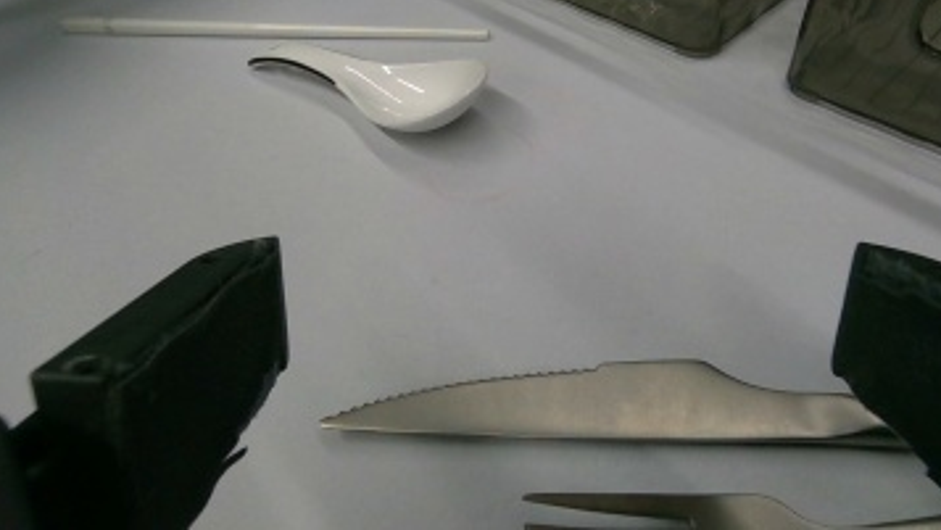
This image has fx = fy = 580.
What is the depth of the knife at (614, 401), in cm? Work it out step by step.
True span ~ 1.9 cm
Opposite edges: (614, 438), (615, 361)
Apparent span = sqrt((615 - 614)**2 + (438 - 361)**2) = 77 px
Distance = focal length * true span / apparent span = 580 * 1.9 / 77 = 14.3 cm
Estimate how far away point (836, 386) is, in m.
0.14
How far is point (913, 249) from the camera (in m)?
0.16
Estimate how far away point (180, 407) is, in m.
0.06
